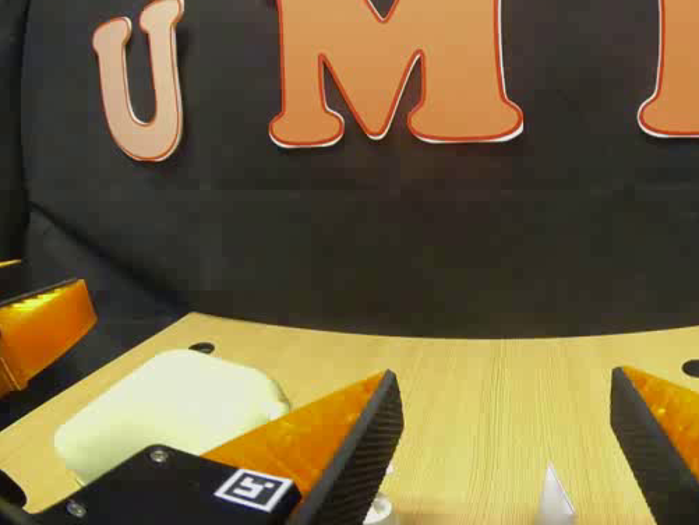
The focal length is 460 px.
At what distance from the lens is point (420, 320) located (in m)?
0.734

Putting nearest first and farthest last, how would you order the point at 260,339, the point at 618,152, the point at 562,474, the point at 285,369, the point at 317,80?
the point at 562,474
the point at 618,152
the point at 317,80
the point at 285,369
the point at 260,339

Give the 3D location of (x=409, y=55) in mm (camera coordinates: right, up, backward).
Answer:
(64, 293, -507)

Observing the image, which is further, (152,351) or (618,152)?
(152,351)

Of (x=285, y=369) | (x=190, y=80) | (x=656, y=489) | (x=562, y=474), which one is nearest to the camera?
(x=656, y=489)

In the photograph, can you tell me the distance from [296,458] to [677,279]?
66.6 cm

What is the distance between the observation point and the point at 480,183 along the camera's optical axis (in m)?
0.571

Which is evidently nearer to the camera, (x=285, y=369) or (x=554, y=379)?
(x=554, y=379)

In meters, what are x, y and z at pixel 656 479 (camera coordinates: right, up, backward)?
(0.072, -0.072, -0.087)

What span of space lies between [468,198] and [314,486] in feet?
1.791

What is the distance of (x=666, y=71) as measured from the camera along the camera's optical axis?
1.346 feet

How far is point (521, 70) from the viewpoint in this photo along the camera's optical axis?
18.70 inches

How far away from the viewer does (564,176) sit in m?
0.528

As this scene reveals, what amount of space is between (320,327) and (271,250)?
0.181 metres

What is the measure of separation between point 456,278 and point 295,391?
1.057ft

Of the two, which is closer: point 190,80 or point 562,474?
point 562,474

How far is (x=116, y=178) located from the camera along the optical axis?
0.782m

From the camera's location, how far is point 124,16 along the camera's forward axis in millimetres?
619

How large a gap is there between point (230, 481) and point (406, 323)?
669mm

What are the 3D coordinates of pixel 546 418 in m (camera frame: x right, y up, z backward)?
(0.232, -0.239, -0.512)

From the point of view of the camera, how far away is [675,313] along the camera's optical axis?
58.0 centimetres

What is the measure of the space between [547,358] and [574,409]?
13.7 centimetres

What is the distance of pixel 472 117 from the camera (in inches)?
20.63
